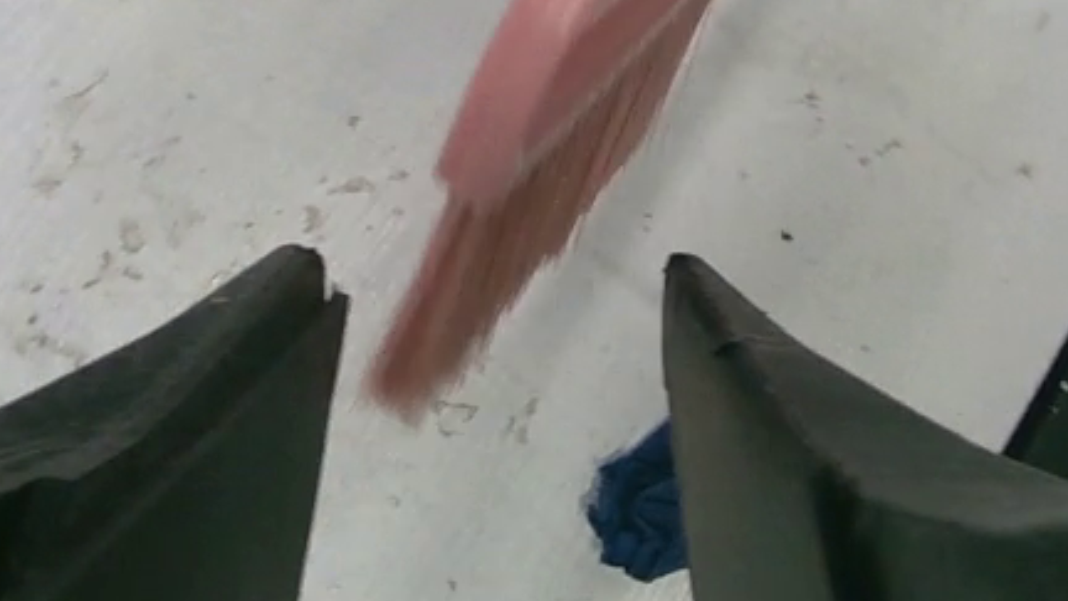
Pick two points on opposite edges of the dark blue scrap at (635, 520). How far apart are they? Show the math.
True span ≈ 3.6 cm
Edges: (626, 452), (643, 579)
Span in pixels = √((643 − 626)² + (579 − 452)²) = 128 px
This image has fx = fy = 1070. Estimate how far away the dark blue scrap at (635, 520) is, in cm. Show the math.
Depth = focal length × true span / span in pixels = 1070 × 3.6 / 128 = 30.1 cm
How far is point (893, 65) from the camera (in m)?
0.344
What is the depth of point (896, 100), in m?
0.342
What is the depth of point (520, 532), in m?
0.319
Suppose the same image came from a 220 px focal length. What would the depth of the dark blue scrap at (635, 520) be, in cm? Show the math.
Depth = focal length × true span / span in pixels = 220 × 3.6 / 128 = 6.2 cm
